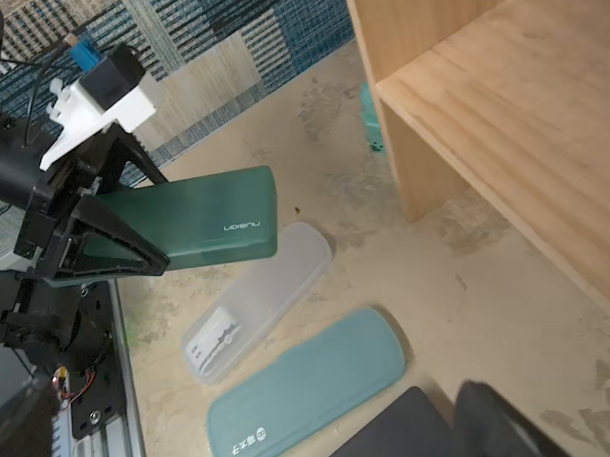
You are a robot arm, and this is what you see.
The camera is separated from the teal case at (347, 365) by 44.0 centimetres.
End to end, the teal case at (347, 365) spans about 22.5 centimetres.
